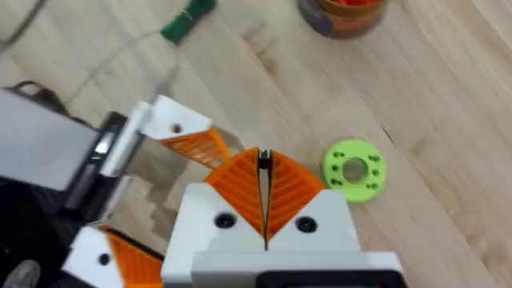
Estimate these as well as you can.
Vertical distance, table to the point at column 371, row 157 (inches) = 0.7
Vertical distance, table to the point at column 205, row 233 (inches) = 13.9
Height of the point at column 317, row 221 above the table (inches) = 13.8
